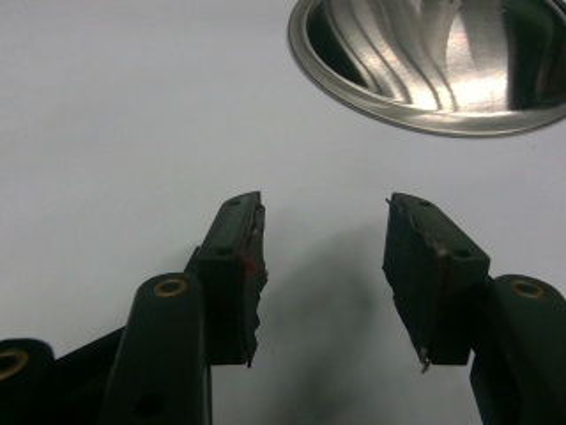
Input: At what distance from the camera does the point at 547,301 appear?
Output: approx. 6.0 cm
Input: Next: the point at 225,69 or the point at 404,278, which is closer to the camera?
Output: the point at 404,278
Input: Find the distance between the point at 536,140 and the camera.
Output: approx. 14.8 cm
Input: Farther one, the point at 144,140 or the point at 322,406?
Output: the point at 144,140
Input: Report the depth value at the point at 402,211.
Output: approx. 8.5 cm
